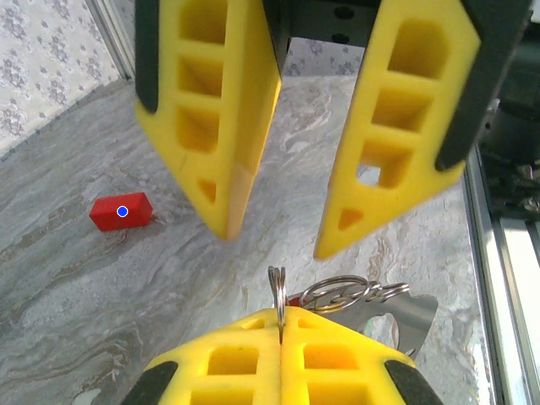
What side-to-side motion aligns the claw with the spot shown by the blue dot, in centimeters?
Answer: left: 17.7
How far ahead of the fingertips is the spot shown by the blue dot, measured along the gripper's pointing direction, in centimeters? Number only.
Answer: 26.4
